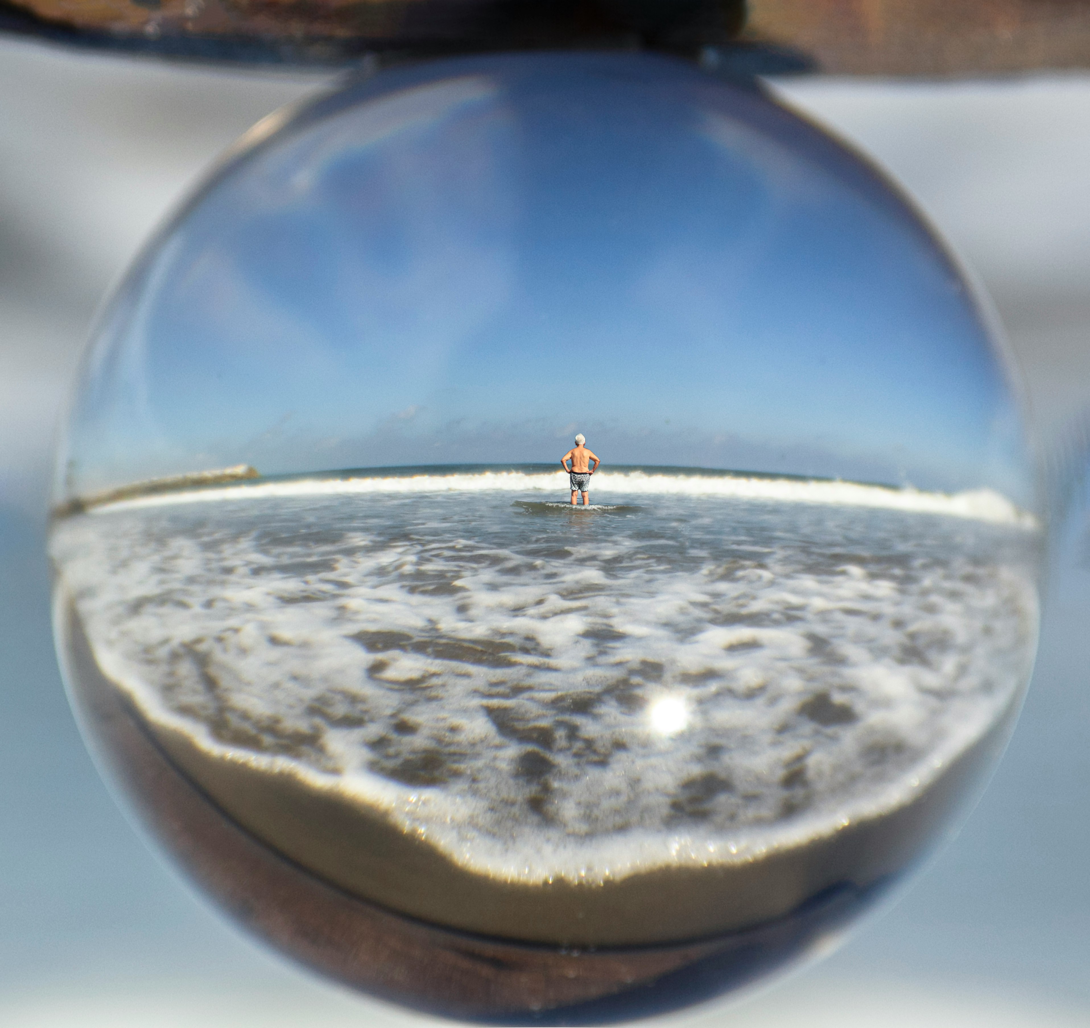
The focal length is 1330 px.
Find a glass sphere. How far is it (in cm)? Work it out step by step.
Pixel: (531, 573)
Edges: (65, 451), (1034, 627)
Apparent span = sqrt((1034 - 65)**2 + (627 - 451)**2) = 985 px
True span ~ 8.0 cm
Distance = focal length * true span / apparent span = 1330 * 8.0 / 985 = 10.8 cm
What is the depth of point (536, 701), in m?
0.11
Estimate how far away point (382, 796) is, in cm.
10.5
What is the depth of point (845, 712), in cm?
10.9
